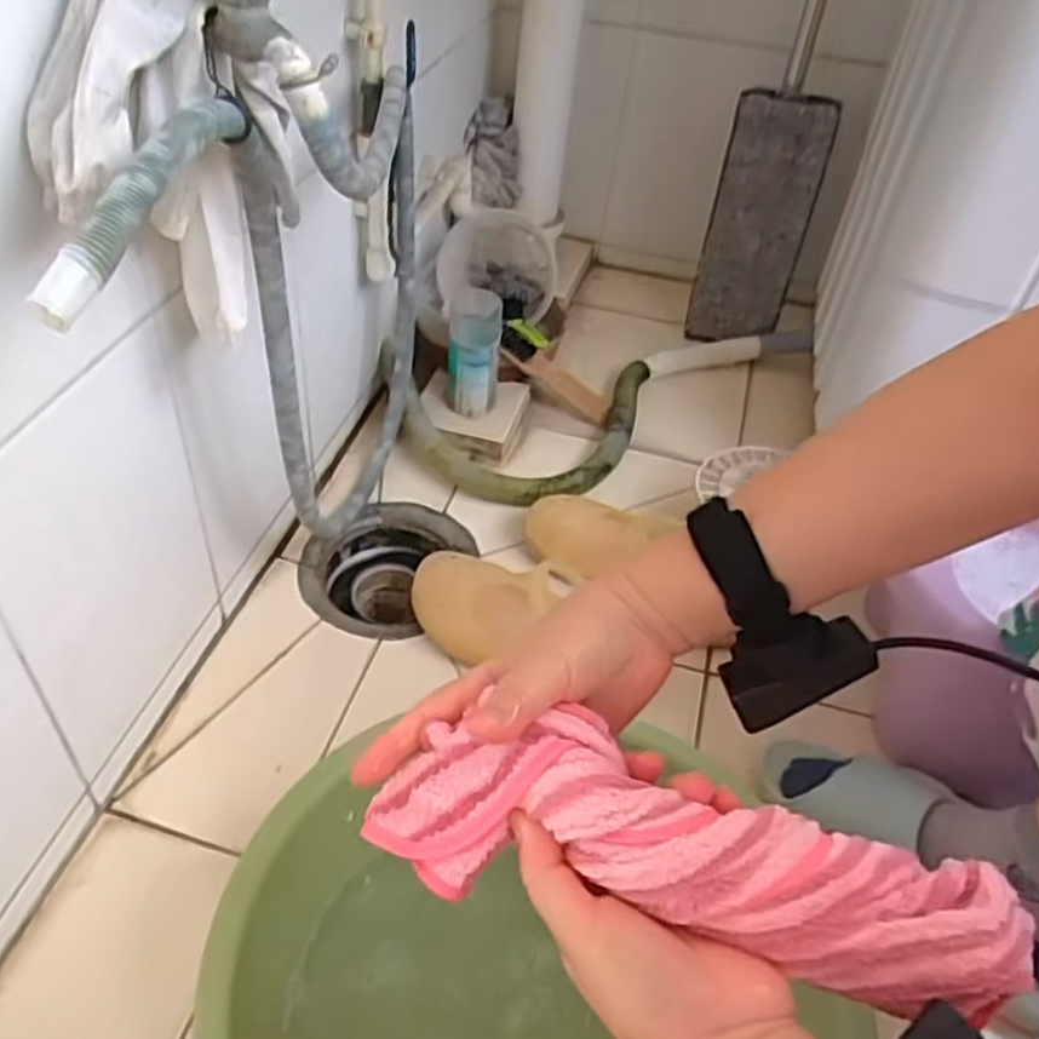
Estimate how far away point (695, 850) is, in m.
0.342
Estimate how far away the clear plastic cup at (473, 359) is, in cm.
99.4
